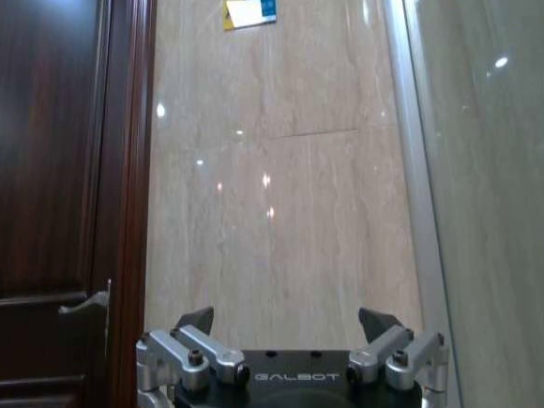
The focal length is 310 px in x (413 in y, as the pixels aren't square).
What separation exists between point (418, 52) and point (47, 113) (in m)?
0.914

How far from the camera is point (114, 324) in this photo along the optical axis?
0.559m

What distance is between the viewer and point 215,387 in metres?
0.121

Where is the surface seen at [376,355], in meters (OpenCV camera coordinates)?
(0.046, 0.050, 0.131)

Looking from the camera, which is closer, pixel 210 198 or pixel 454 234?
pixel 454 234

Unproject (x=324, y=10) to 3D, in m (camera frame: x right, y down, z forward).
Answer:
(0.115, -0.318, 0.676)

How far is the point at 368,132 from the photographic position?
0.606 metres

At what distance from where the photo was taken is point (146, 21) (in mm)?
698

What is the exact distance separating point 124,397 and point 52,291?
33.4 centimetres

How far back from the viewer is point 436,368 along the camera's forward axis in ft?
0.487

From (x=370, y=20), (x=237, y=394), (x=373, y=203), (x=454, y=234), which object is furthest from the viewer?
(x=370, y=20)

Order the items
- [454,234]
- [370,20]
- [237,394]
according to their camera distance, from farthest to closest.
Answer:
1. [370,20]
2. [454,234]
3. [237,394]

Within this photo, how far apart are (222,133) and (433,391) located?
1.813ft

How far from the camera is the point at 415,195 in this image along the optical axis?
55.1 cm

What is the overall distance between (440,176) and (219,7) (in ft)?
1.783

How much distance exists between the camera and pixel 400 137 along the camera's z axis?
59.5 cm

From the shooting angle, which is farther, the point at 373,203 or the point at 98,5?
the point at 98,5

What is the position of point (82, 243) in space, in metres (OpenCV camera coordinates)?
(-0.455, 0.071, 0.725)

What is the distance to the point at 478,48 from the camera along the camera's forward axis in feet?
1.884

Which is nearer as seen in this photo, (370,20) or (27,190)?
(370,20)

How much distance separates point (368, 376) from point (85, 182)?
32.26 inches

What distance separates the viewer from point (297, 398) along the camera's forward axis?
11.3cm

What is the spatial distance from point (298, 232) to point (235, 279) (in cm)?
13.6
